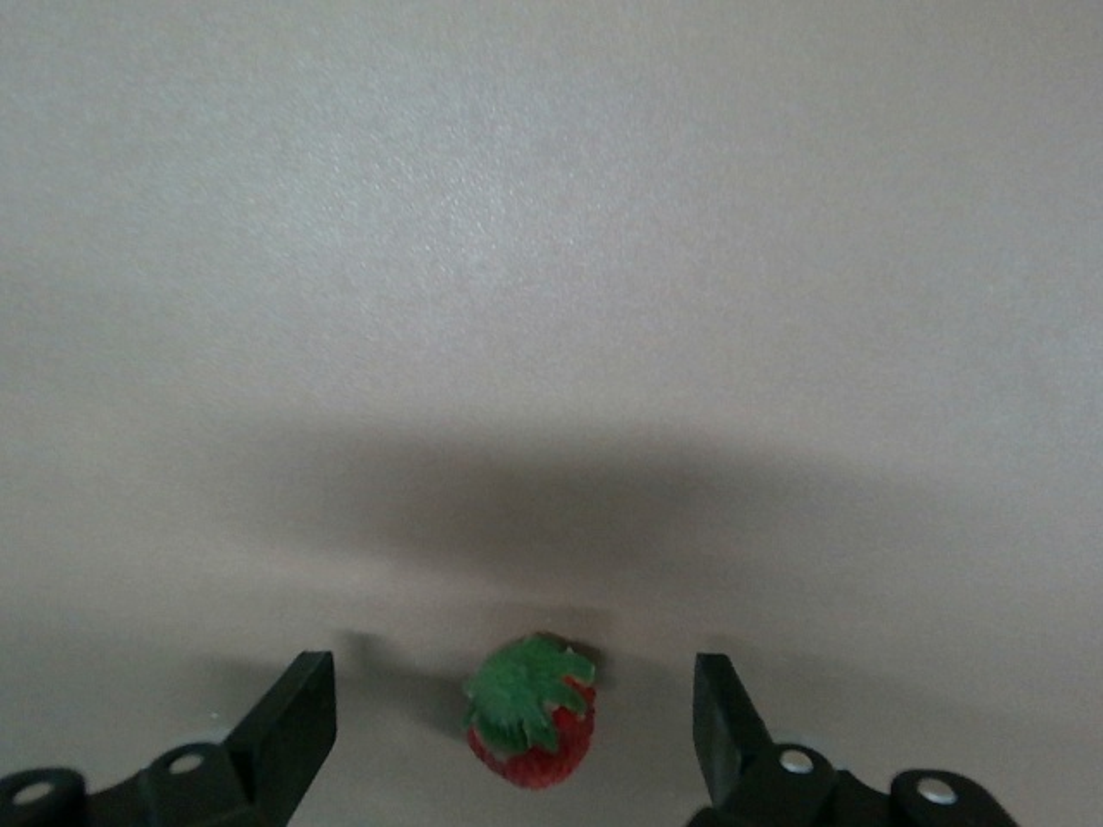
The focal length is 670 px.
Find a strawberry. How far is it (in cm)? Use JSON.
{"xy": [529, 714], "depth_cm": 14.9}
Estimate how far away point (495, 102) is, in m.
0.153
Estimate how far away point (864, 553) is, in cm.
16.8
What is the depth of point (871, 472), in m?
0.165
